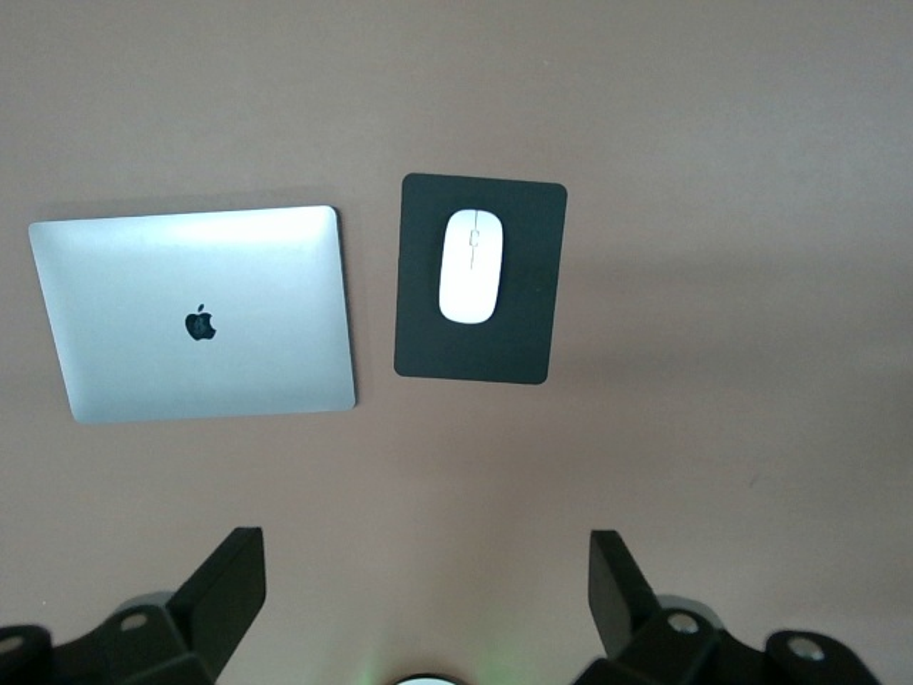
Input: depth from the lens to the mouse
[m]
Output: 0.539 m.
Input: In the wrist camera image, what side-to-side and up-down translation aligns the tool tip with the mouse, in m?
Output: Right: 0.023 m / up: 0.135 m.
